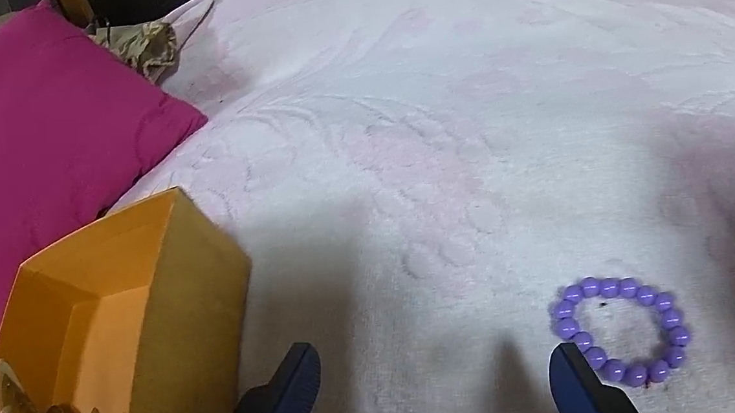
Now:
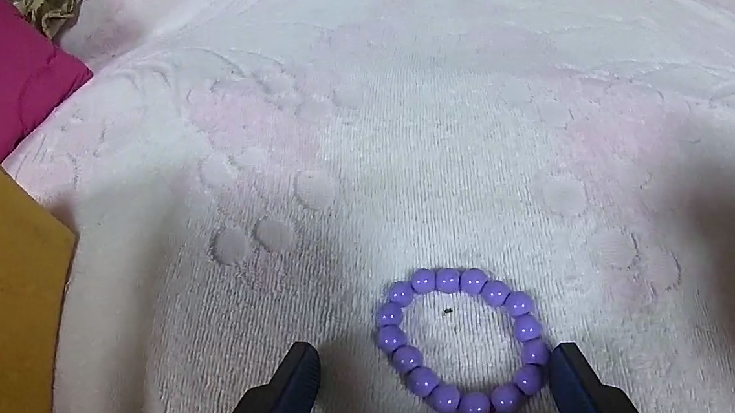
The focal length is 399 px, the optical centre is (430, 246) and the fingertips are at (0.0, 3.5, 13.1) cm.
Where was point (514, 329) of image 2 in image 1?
[662, 319]
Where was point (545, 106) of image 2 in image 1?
[655, 140]
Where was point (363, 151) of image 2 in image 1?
[520, 184]
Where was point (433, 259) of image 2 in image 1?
[587, 266]
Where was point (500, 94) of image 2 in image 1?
[620, 133]
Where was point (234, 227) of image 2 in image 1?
[421, 248]
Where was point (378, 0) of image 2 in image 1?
[491, 50]
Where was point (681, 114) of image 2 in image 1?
out of view
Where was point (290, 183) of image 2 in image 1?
[462, 212]
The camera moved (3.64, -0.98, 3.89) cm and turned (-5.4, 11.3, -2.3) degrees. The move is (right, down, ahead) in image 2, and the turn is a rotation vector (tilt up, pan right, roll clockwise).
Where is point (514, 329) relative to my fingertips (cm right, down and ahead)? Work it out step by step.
In image 1: (662, 319)
Lens distortion: too large to triangulate
Estimated depth ~ 12.4 cm
Right of the camera ~ 2.7 cm
Down from the camera ~ 2.7 cm
From the fingertips = (right, down, depth) - fingertips = (2.7, 2.7, 12.4) - (0.0, 3.5, 13.1) = (2.7, -0.8, -0.7) cm
Would closing now pinch that exact spot? maybe
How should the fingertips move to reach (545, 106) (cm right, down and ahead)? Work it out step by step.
In image 1: (655, 140)
Lens distortion: too large to triangulate
Estimated depth ~ 16.8 cm
Right of the camera ~ 5.2 cm
Down from the camera ~ -6.4 cm
From the fingertips = (right, down, depth) - fingertips = (5.2, -6.4, 16.8) - (0.0, 3.5, 13.1) = (5.2, -9.9, 3.7) cm
Would closing now pinch that exact spot? no
